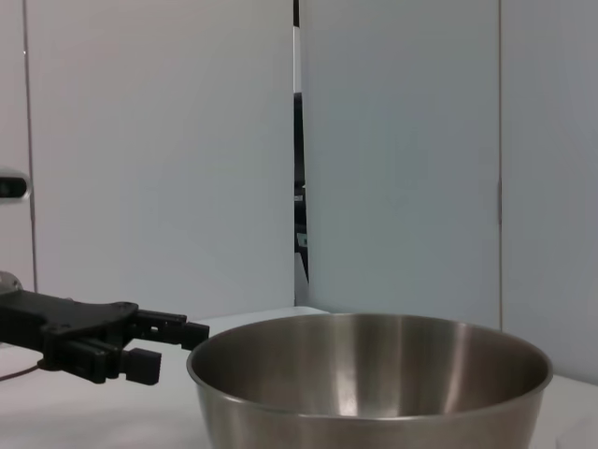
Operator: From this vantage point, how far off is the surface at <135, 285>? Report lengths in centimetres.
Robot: About 84.4 cm from the camera.
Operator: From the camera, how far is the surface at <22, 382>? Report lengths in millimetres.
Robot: It's roughly 630 mm from the lens.
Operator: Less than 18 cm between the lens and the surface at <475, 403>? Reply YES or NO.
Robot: NO.
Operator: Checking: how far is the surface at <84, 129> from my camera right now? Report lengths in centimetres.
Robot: Around 78.2 cm.
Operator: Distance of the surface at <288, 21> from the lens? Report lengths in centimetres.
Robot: I'd say 94.3 cm.
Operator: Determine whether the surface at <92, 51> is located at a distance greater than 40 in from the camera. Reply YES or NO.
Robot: NO.
